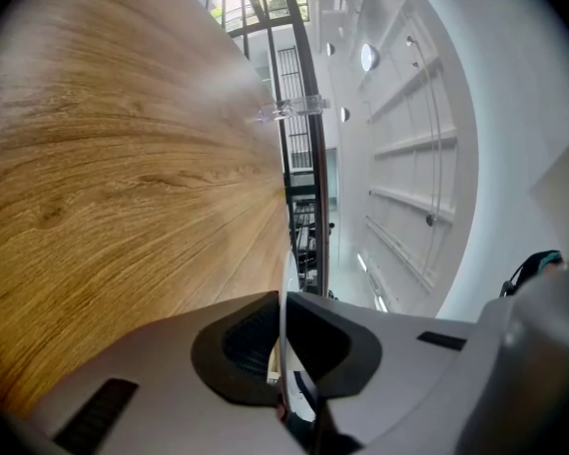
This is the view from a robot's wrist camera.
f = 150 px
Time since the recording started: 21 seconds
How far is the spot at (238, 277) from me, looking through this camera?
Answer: roughly 0.28 m
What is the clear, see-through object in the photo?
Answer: A bottle
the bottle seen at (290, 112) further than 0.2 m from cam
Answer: yes
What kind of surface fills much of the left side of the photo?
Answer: A wood-grain tabletop
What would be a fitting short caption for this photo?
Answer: Gripper beside a bottle on a table
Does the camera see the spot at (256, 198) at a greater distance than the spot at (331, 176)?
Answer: no
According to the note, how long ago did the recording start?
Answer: 21 seconds
